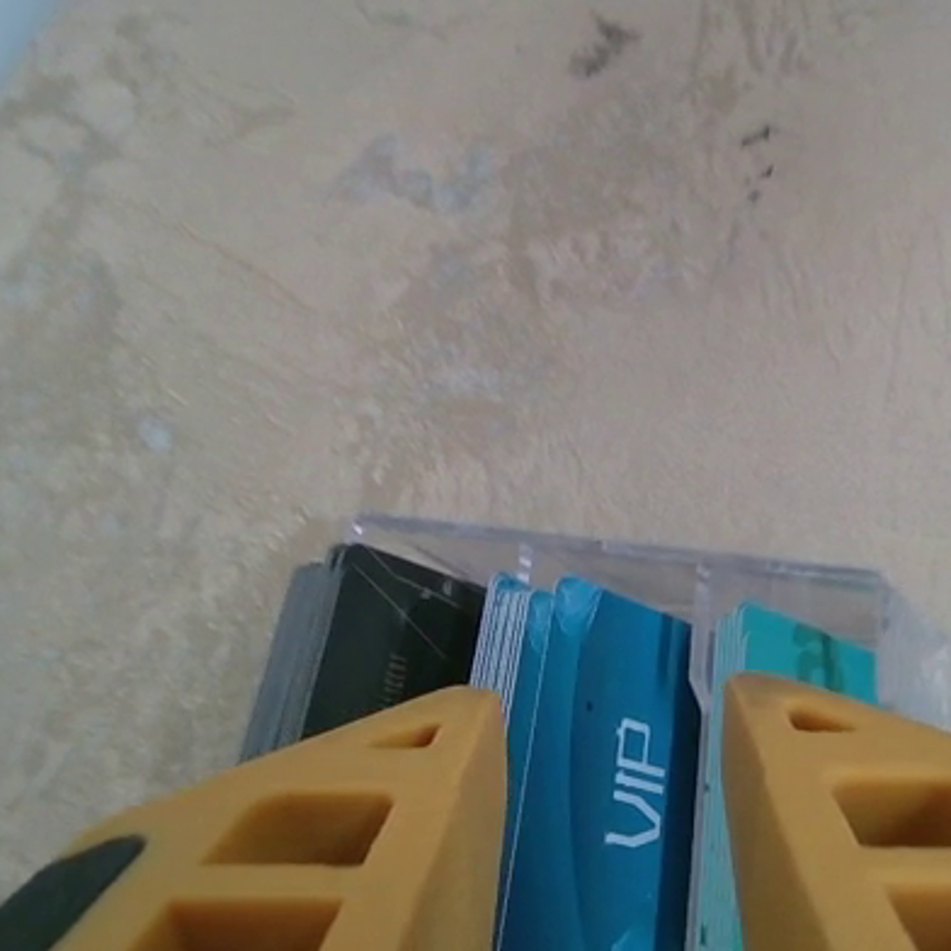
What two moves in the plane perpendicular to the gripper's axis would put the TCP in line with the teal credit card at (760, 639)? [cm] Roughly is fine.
3 centimeters to the right; 5 centimeters down
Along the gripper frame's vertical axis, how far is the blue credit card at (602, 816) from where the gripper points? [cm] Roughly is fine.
6 centimeters down
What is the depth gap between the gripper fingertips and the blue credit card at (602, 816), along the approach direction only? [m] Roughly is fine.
0.04 meters
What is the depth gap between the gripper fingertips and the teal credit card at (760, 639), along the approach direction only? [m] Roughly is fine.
0.06 meters
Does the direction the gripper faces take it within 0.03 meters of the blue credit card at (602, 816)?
No
